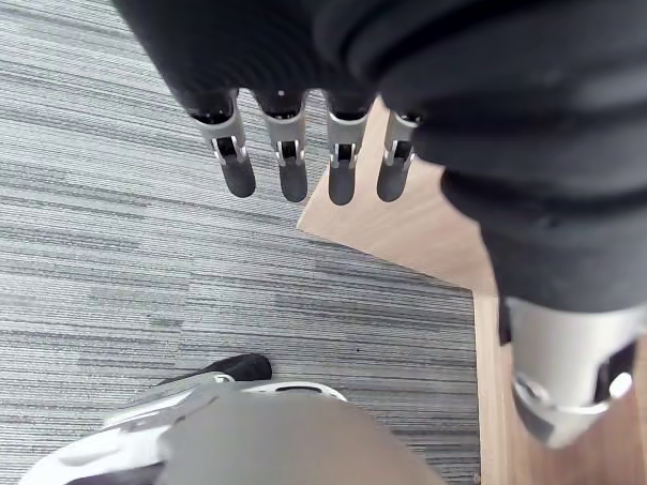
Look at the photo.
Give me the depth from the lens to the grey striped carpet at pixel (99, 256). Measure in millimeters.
570

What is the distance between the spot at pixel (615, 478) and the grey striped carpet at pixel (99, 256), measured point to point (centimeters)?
108.1

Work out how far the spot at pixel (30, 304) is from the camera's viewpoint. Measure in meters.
0.527

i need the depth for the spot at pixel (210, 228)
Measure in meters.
0.629

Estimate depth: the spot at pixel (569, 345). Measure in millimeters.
50

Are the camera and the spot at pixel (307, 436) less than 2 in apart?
nope

